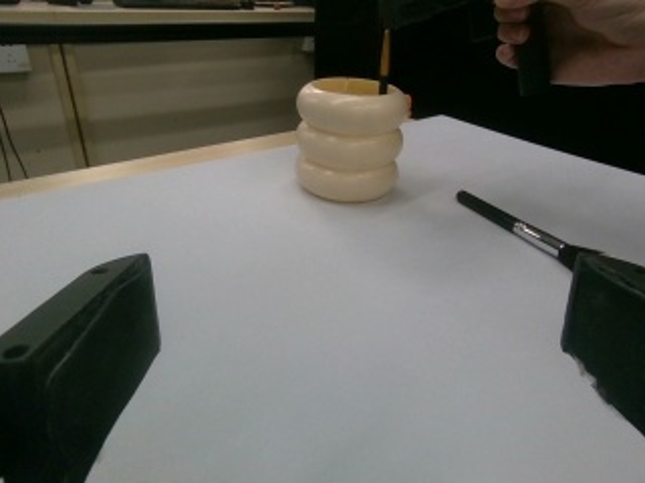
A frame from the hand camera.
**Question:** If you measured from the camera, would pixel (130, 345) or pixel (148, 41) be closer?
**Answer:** pixel (130, 345)

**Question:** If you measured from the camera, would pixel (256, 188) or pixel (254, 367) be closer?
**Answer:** pixel (254, 367)

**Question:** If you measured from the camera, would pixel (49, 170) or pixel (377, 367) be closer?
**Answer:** pixel (377, 367)

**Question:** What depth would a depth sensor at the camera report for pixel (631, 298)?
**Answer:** ~7.5 cm

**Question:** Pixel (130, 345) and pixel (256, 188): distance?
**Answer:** ~36.7 cm

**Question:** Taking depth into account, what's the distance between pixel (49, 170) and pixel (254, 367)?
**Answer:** ~146.1 cm

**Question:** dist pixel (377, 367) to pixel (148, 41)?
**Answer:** ~112.4 cm

